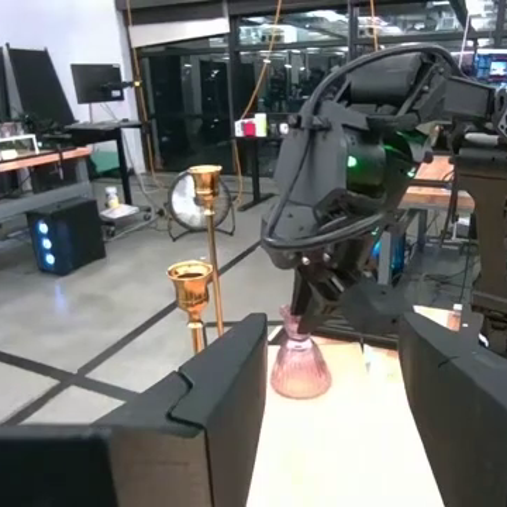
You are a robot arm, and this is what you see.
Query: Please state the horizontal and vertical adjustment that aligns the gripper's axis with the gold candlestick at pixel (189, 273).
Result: Left 8.5 cm / down 6.4 cm.
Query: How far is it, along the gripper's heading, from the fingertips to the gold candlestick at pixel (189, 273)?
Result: 19.9 cm.
